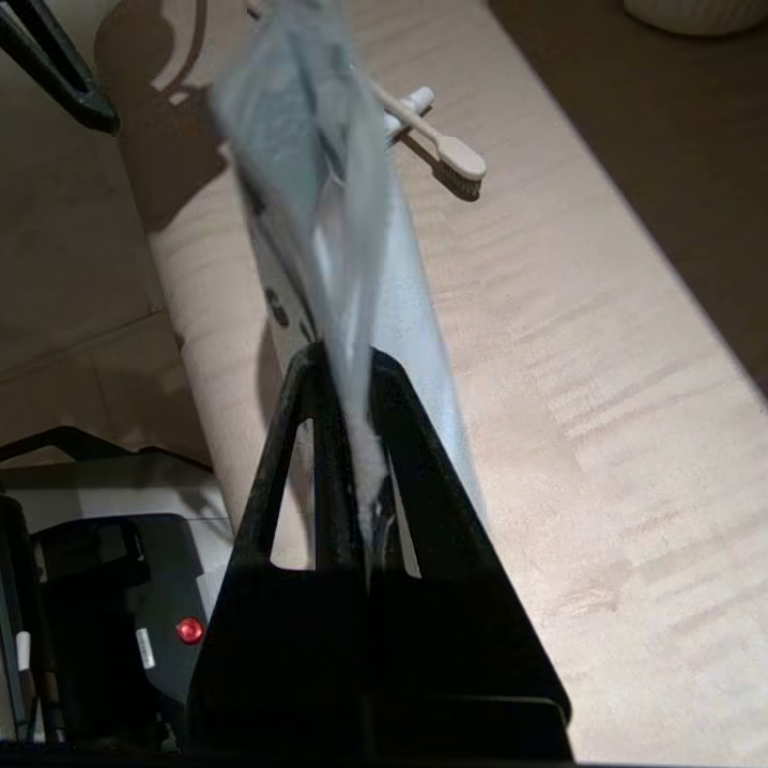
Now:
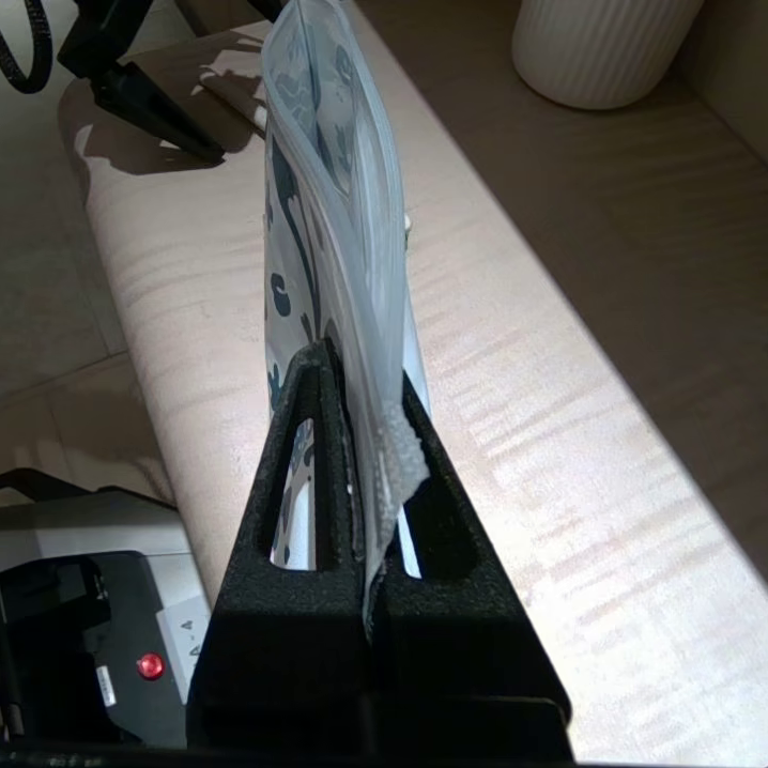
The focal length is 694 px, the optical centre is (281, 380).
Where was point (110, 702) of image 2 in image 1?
[149, 664]
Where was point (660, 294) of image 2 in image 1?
out of view
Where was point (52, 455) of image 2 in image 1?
[95, 413]
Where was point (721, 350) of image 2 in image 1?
out of view
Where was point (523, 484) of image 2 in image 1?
[610, 468]
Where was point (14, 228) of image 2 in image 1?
[59, 181]
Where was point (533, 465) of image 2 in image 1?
[623, 448]
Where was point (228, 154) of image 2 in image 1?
hidden
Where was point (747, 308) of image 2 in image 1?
out of view
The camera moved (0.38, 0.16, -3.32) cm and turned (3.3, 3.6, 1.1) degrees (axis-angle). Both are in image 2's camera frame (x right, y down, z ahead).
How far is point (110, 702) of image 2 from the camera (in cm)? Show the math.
In image 1: (149, 664)
Lens distortion: small
Corrected for the turn = (149, 664) rotated by (-3.3, -3.6, -1.1) degrees = (105, 719)
Shift in y = 719 - 702 = 17 px
Pixels from centre = 719 - 380 = 339 px
Depth = (focal length * move down - pixels from centre * move ahead) / shift = (694 * 0.16 - 339 * (-3.32)) / 17 = (111.04 - (-1125.48)) / 17 = 1236.52 / 17 = 72.7 cm
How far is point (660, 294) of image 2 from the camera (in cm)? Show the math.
In image 1: out of view, so can't triangulate
Estimated depth ≈ 33.8 cm
